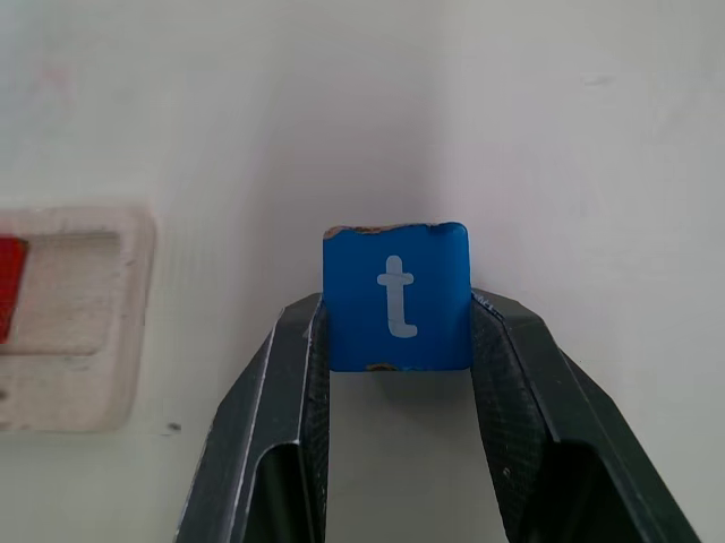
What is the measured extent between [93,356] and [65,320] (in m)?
0.01

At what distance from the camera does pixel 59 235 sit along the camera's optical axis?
124mm

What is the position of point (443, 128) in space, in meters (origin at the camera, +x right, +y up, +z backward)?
(0.023, 0.038, -0.119)

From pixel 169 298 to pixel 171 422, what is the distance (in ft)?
0.10

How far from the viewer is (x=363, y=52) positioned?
0.411 ft

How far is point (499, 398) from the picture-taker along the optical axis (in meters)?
0.07

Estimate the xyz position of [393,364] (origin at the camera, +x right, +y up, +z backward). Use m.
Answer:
(0.007, -0.019, -0.091)

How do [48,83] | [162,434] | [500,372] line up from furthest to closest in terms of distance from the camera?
[48,83]
[162,434]
[500,372]

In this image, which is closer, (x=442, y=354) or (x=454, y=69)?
(x=442, y=354)

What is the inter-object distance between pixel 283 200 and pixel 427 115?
4.5 centimetres

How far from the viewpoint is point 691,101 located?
0.11 m

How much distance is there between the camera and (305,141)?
0.12 metres

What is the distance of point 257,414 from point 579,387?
46 millimetres

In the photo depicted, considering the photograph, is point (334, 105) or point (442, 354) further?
point (334, 105)

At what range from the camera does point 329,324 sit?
0.09 meters

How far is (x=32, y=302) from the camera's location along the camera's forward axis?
121 millimetres

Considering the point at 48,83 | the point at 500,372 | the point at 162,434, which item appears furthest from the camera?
the point at 48,83

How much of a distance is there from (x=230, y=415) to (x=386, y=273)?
0.04m

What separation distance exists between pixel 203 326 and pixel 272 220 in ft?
0.11

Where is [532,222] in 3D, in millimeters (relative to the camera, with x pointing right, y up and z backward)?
(43, 12, -110)

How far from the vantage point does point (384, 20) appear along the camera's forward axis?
4.98 inches

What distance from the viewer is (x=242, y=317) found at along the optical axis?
11.3 centimetres
